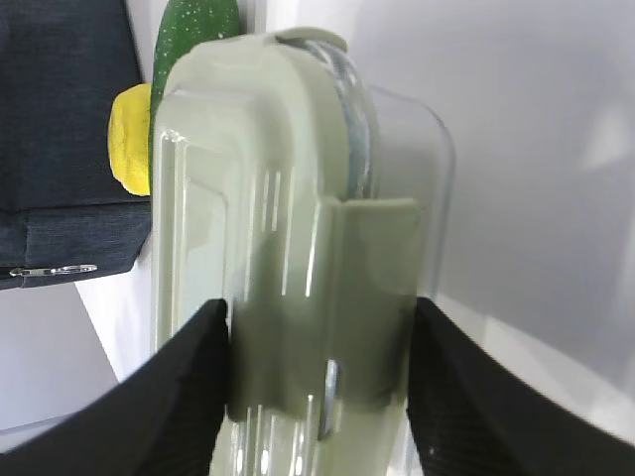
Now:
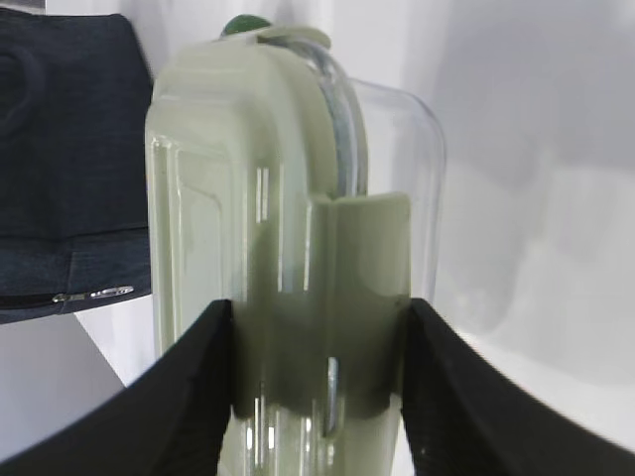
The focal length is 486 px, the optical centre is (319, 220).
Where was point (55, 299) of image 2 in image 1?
[12, 273]
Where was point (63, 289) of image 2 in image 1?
[20, 263]
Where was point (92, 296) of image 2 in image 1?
[52, 272]
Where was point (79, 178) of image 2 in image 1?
[42, 147]
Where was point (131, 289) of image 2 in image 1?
[95, 267]
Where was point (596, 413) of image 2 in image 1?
hidden
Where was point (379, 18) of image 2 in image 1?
out of view
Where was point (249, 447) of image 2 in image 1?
moved
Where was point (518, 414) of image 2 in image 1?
on the gripper
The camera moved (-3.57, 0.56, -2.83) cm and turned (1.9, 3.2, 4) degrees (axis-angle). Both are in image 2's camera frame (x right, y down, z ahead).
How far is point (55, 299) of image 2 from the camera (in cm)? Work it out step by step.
Same point in image 1: (12, 273)
Lens distortion: small
With the camera's turn undone = (12, 273) rotated by (-1.9, -3.2, -4) degrees = (-24, 315)
Disparity in x = -24 - 55 = -79 px
Pixels from centre = -24 - 319 = -343 px
Depth = (focal length · move right - pixels from centre · move ahead) / disparity = (486 · (-3.57) - (-343) · (-2.83)) / (-79) = (-1735.02 - 970.69) / (-79) = -2705.71 / (-79) = 34.2 cm
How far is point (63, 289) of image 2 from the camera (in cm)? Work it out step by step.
Same point in image 1: (20, 263)
Lens distortion: small
With the camera's turn undone = (20, 263) rotated by (-1.9, -3.2, -4) degrees = (-16, 304)
Disparity in x = -16 - 63 = -79 px
Pixels from centre = -16 - 319 = -335 px
Depth = (focal length · move right - pixels from centre · move ahead) / disparity = (486 · (-3.57) - (-335) · (-2.83)) / (-79) = (-1735.02 - 948.05) / (-79) = -2683.07 / (-79) = 34.0 cm
